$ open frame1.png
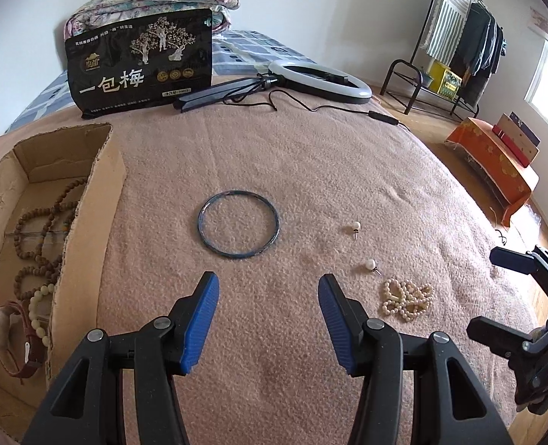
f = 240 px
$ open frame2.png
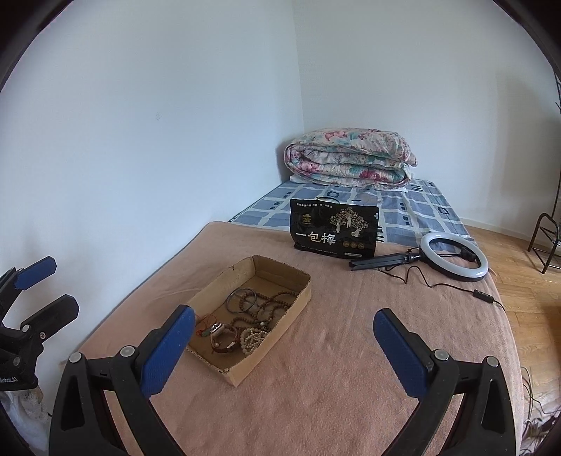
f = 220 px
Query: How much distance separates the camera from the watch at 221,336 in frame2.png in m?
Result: about 0.37 meters
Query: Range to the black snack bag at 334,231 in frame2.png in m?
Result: about 0.54 meters
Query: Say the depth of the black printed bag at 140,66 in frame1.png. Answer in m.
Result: about 0.24 meters
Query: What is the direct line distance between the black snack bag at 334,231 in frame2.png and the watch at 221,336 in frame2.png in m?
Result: about 0.37 meters
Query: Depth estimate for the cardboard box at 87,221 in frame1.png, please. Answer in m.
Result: about 0.12 meters
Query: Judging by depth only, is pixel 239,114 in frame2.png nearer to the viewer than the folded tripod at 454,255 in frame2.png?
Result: no
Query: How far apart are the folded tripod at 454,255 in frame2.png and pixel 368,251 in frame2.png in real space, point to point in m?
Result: about 0.31 meters
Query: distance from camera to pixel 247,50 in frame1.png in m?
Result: about 0.64 meters
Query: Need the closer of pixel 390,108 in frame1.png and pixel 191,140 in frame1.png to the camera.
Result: pixel 191,140 in frame1.png
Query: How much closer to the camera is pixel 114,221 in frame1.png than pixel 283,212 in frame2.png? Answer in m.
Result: 0.71 meters
